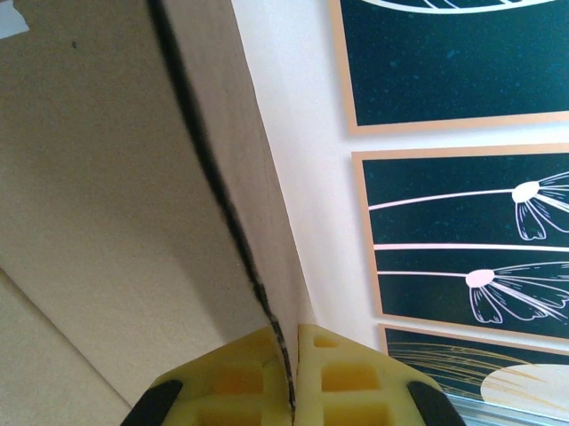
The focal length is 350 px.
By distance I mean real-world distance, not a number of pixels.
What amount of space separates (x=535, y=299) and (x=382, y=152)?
29.6cm

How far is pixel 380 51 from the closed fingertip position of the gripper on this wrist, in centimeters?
30.0

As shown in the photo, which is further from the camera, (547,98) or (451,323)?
(451,323)

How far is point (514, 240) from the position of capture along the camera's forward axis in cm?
40.7

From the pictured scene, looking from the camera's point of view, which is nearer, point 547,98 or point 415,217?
point 547,98

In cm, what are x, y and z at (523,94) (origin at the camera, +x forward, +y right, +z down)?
(30.3, 20.9, -10.5)

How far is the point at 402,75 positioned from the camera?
0.325 metres

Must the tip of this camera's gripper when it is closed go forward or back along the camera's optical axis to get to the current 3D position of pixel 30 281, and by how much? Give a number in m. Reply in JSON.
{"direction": "forward", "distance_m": 0.084}

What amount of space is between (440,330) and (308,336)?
56.8cm

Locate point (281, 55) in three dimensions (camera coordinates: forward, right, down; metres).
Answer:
(0.344, -0.001, -0.157)

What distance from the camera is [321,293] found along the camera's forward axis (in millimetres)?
595

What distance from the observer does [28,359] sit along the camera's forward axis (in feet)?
0.586

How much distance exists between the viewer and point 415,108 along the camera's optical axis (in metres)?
0.341

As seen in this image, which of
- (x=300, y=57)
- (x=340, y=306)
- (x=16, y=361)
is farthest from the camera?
(x=340, y=306)

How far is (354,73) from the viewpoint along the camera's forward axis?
1.102 ft

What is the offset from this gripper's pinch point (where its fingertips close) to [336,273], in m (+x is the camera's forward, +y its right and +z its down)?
(0.455, 0.082, 0.058)

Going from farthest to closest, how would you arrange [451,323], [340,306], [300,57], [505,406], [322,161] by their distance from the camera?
1. [505,406]
2. [340,306]
3. [451,323]
4. [322,161]
5. [300,57]

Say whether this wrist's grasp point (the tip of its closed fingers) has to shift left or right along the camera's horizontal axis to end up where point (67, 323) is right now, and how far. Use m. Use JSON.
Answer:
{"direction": "left", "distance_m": 0.121}

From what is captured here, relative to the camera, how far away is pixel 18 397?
0.586ft

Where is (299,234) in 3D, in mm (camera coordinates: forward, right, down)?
(510, 24, 29)

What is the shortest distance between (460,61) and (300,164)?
19.6 cm

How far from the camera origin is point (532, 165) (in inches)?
13.44

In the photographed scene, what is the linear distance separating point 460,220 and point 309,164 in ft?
0.621

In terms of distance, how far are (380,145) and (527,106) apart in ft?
0.439

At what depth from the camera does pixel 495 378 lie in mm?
611

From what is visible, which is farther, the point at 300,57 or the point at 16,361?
the point at 300,57

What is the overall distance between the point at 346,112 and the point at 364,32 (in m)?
0.079
